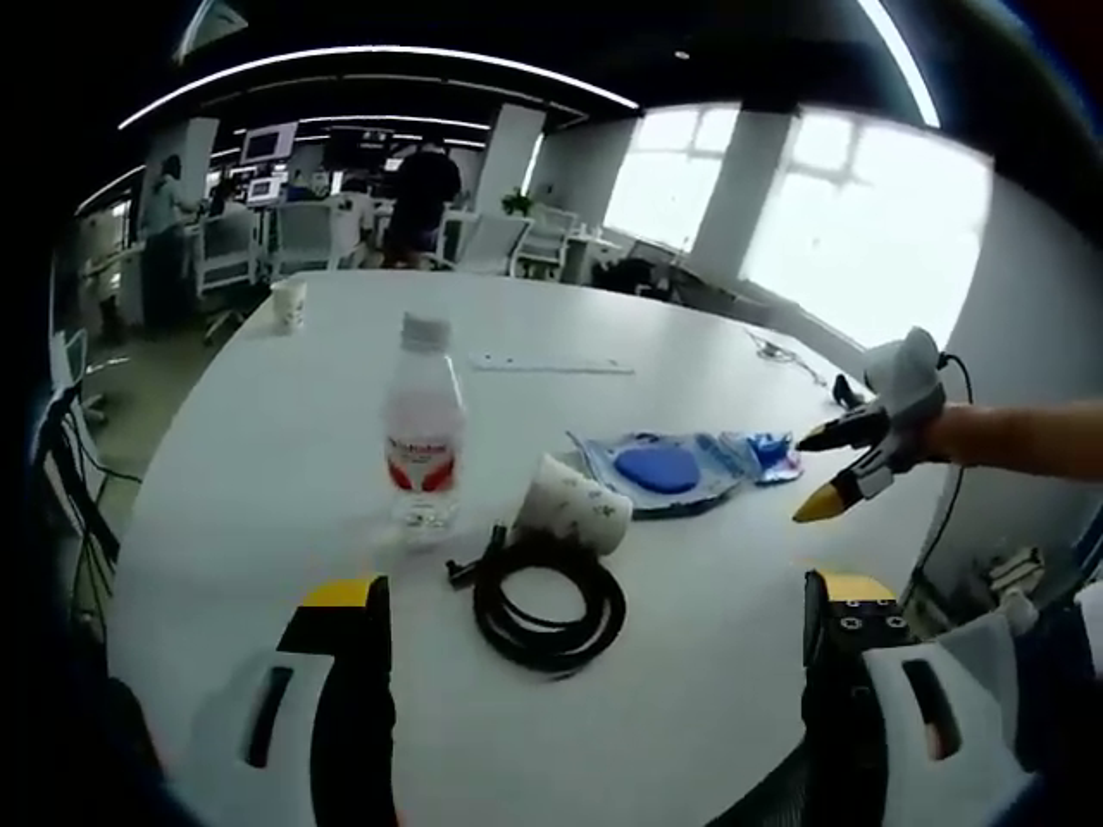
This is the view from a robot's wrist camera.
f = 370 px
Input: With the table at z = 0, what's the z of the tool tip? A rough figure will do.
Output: ~0.14 m
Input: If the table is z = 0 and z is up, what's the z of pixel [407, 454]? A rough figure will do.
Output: ~0.10 m
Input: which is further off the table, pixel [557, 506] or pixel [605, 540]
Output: pixel [557, 506]
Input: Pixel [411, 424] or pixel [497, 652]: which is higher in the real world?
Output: pixel [411, 424]
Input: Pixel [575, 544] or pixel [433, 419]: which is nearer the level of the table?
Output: pixel [575, 544]
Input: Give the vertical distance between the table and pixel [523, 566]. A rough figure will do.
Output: ~0.00 m
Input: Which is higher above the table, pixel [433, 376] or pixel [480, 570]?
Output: pixel [433, 376]
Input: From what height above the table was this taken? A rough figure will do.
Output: ~0.25 m
